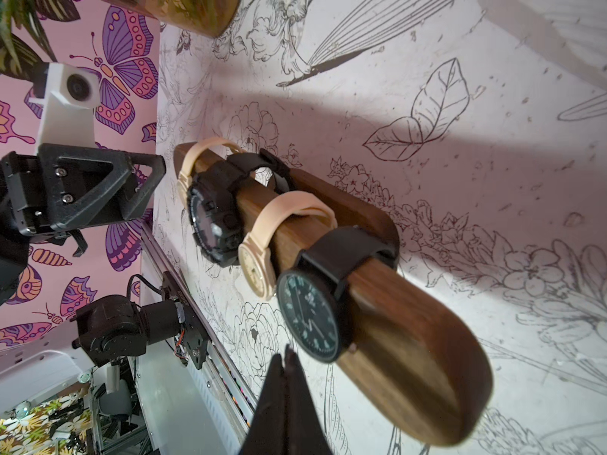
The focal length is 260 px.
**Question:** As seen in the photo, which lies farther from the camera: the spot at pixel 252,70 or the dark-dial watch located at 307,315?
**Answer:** The spot at pixel 252,70

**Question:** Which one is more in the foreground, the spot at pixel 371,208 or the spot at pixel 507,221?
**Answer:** The spot at pixel 507,221

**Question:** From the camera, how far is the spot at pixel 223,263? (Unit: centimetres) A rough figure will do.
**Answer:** 16 centimeters

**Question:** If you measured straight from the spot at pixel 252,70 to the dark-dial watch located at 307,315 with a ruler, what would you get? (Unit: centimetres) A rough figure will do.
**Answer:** 26 centimeters

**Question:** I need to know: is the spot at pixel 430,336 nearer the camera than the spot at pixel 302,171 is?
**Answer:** Yes

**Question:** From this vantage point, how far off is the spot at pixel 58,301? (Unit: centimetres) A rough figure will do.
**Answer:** 59 centimeters

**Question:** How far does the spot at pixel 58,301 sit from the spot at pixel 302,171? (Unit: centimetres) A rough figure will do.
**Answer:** 73 centimeters

